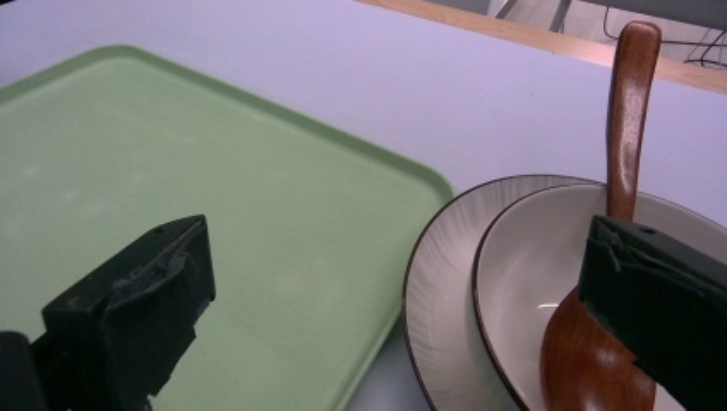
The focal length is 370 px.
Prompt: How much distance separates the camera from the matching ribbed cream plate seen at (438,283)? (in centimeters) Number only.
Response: 19.6

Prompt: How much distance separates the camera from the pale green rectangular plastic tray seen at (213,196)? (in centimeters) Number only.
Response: 25.0

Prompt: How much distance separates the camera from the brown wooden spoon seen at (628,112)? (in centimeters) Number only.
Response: 16.1

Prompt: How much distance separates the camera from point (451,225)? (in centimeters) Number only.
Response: 21.0

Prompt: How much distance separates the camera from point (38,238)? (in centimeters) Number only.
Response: 22.6

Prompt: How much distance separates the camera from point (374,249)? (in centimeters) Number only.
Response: 22.4

